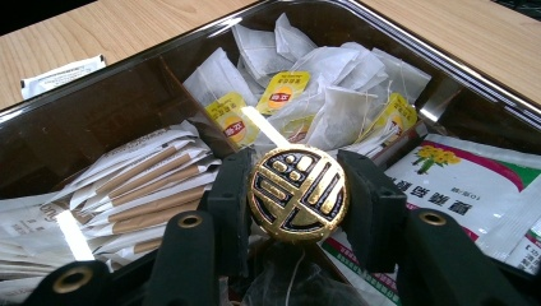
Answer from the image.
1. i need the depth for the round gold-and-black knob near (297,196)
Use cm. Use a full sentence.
Seen from the camera, the round gold-and-black knob near (297,196) lies at a depth of 8.5cm.
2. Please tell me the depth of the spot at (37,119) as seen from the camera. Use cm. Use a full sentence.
The camera sees the spot at (37,119) at a depth of 14.3cm.
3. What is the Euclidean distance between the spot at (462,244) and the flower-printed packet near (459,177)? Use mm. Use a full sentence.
Taking depth into account, the spot at (462,244) and the flower-printed packet near (459,177) are 91mm apart.
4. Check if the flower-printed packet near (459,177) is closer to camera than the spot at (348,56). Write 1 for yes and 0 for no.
1
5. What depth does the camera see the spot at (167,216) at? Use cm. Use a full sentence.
The spot at (167,216) appears at a camera distance of 12.2cm.
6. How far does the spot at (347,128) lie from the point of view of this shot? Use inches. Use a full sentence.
Looking through the camera, the spot at (347,128) is about 6.0in away.
